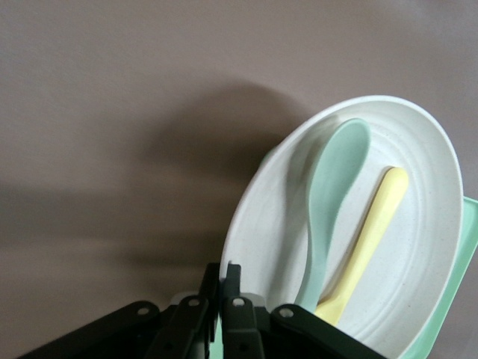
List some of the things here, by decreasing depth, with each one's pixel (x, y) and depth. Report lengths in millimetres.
- yellow utensil: [393, 185], 198 mm
- mint green spoon: [340, 161], 165 mm

